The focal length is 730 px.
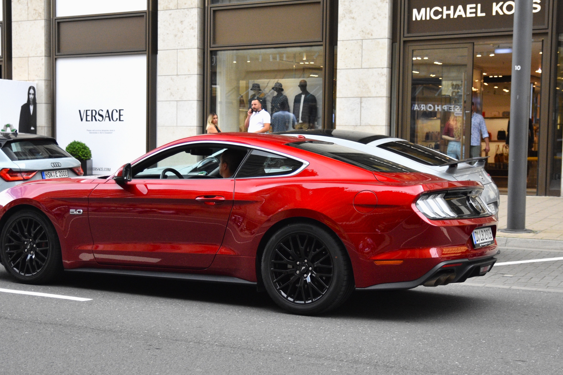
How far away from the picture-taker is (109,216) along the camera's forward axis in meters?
6.52

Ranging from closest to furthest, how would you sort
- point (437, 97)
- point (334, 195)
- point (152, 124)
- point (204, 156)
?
point (334, 195) < point (204, 156) < point (437, 97) < point (152, 124)

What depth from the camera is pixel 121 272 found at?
653 cm

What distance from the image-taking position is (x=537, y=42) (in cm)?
1557

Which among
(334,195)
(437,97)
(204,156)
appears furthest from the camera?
(437,97)

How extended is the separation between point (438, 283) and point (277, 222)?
4.33 ft

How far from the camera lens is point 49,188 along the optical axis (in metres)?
6.88

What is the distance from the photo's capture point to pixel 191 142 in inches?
254

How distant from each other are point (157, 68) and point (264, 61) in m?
3.10

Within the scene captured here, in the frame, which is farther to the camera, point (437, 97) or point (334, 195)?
point (437, 97)

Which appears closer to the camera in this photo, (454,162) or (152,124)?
(454,162)

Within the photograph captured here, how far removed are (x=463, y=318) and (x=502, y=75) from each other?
39.2ft

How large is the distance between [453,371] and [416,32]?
42.9 feet

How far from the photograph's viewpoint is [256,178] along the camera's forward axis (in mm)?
5994

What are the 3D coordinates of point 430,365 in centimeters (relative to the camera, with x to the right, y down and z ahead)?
(92, 110, 453)

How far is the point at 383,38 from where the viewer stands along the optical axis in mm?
16528

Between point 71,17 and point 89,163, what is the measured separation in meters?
4.15

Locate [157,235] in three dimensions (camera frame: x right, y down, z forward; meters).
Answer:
(-1.07, 0.42, 6.30)

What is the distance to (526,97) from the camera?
1067cm

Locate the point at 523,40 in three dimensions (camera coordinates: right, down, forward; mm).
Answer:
(3475, -2106, 10569)

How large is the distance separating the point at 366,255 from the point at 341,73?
39.3 feet

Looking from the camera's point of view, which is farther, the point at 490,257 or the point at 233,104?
the point at 233,104

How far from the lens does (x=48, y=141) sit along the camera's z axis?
11471mm
